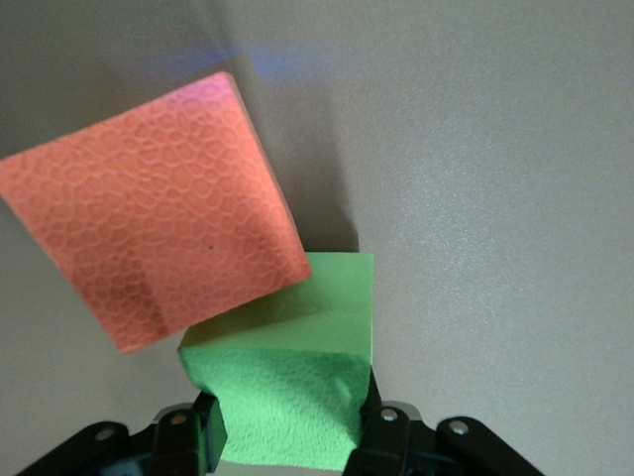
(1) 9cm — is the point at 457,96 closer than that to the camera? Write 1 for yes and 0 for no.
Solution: 0
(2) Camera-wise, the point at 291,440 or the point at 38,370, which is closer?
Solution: the point at 291,440
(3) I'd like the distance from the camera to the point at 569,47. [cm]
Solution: 14.4cm
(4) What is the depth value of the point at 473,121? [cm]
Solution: 15.4cm
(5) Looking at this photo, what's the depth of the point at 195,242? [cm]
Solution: 10.1cm
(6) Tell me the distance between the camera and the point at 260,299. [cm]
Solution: 12.5cm
